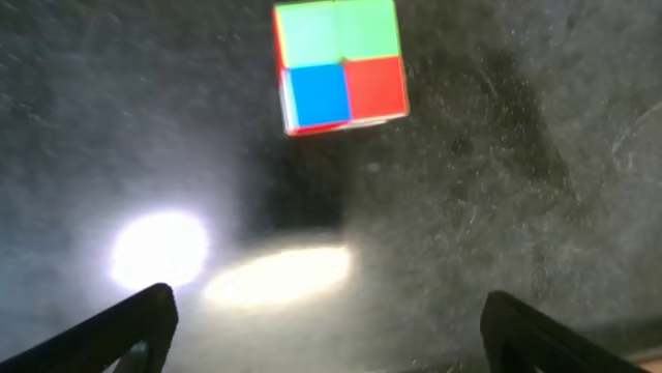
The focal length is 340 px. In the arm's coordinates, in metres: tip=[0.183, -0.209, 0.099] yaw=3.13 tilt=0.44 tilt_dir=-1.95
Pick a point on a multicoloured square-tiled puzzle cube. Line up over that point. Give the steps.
Multicoloured square-tiled puzzle cube: at (341, 72)
Spot straight below the gripper: (303, 227)
Error right in the image ≈ 0.010 m
Error up in the image ≈ 0.076 m
Image right, in the arm's axes = (cos(yaw), sin(yaw)) = (cos(3.13), sin(3.13)) = (-1.000, 0.012)
Image up, in the arm's axes = (-sin(yaw), cos(yaw)) = (-0.012, -1.000)
Move = error right × image right + error up × image up = 0.010 × (-1.000, 0.012) + 0.076 × (-0.012, -1.000) = (-0.011, -0.076) m
New position = tip + move = (0.183, -0.209) + (-0.011, -0.076) = (0.172, -0.285) m
Distance to move = √((-0.011)² + (-0.076)²) = 0.077 m
Already lined up (within 0.02 m)? 0.077 ≥ 0.02, so no
